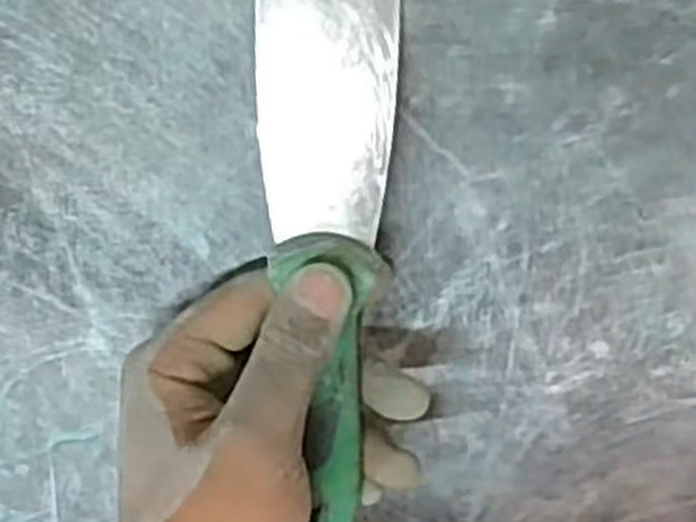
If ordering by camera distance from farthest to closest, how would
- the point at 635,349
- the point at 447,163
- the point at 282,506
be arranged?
the point at 635,349 → the point at 447,163 → the point at 282,506

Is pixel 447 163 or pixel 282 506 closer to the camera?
pixel 282 506

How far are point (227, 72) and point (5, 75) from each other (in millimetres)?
68

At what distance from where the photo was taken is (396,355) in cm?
34.8

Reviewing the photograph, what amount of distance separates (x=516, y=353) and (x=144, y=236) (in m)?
0.128

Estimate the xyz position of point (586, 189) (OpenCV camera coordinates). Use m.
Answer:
(0.071, -0.022, 0.314)

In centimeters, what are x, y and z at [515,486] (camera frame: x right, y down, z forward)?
(5.9, 8.0, 37.3)

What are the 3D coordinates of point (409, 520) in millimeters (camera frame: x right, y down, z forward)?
(22, 95, 383)

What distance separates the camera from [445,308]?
33.7 cm

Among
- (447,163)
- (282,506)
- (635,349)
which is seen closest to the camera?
(282,506)

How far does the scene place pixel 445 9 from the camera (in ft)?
0.937

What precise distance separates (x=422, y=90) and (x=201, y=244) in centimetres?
8.7

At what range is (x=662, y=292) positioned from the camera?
1.085ft

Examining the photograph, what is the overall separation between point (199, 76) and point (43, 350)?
0.119m

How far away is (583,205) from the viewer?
1.038 feet

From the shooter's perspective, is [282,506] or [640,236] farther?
[640,236]

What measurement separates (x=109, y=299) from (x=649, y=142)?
178 mm

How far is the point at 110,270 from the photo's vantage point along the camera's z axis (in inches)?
13.15

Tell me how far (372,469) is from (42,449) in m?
0.128

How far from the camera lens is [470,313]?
13.28 inches

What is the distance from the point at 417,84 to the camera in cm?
29.7

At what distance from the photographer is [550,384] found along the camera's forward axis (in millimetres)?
350
